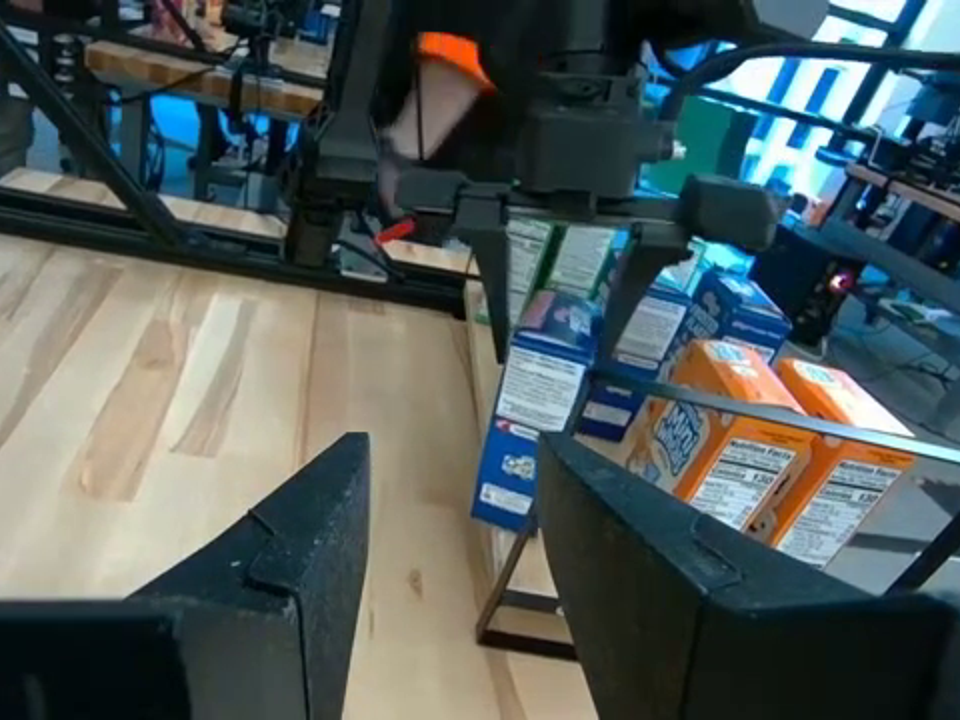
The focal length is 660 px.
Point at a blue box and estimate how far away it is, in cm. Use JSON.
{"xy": [555, 341], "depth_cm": 32.1}
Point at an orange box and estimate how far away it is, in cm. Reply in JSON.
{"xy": [715, 457], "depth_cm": 32.5}
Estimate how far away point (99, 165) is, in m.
0.62
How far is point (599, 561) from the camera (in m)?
0.08
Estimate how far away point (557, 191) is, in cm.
31.7
